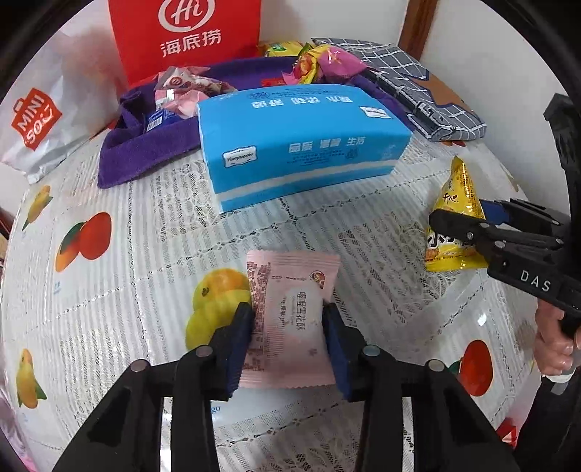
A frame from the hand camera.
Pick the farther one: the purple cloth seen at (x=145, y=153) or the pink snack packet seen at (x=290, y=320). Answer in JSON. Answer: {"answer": "purple cloth"}
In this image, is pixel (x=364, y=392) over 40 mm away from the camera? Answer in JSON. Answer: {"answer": true}
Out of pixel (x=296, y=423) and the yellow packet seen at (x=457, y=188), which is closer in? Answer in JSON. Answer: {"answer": "pixel (x=296, y=423)"}
